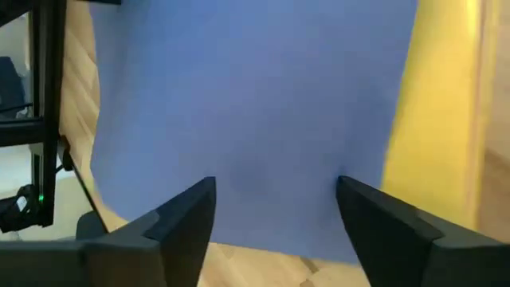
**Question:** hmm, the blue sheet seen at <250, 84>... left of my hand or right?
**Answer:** left

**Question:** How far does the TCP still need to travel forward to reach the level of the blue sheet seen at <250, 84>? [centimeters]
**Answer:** 5.5 cm

